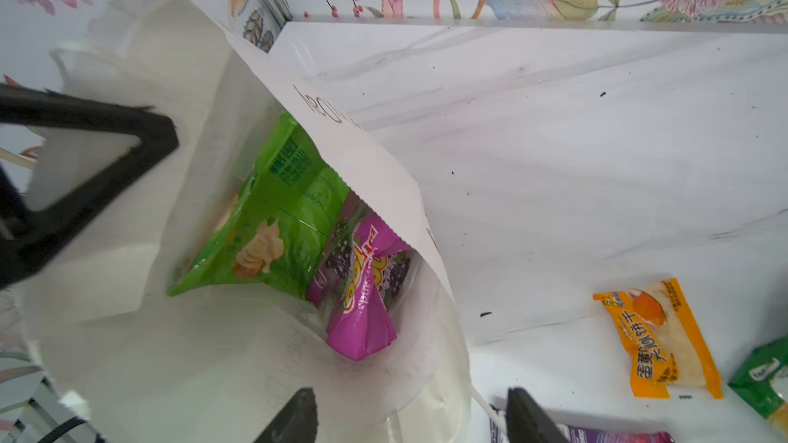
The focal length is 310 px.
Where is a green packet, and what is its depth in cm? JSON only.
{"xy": [266, 241], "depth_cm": 30.6}
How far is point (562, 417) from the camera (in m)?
0.294
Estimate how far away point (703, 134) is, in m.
0.355
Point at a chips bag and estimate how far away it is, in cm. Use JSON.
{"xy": [662, 338], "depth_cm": 27.6}
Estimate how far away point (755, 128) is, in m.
0.343
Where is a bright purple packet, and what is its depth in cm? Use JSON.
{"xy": [365, 261], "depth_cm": 24.4}
